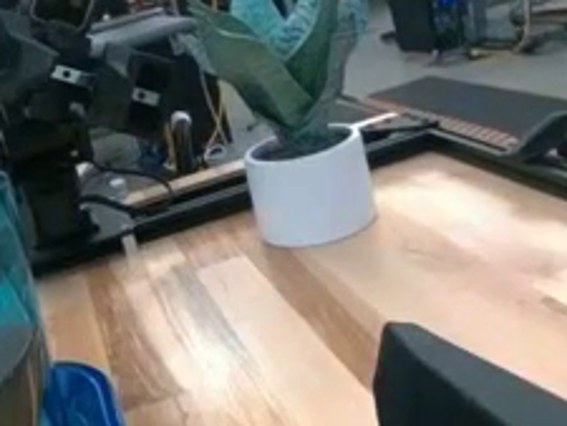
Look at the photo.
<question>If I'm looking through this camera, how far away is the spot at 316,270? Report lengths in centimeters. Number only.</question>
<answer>62.7</answer>
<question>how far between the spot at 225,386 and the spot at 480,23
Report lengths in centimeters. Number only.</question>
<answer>514.4</answer>
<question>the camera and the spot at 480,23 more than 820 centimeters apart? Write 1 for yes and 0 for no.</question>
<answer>0</answer>
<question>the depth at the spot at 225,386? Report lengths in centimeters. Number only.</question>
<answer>49.3</answer>
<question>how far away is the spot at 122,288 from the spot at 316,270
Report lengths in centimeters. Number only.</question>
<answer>16.5</answer>
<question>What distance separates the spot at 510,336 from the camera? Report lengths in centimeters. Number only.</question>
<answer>48.8</answer>
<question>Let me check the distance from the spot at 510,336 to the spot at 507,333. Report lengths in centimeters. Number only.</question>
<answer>0.4</answer>
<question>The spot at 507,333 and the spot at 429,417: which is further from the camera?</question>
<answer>spot at 507,333</answer>
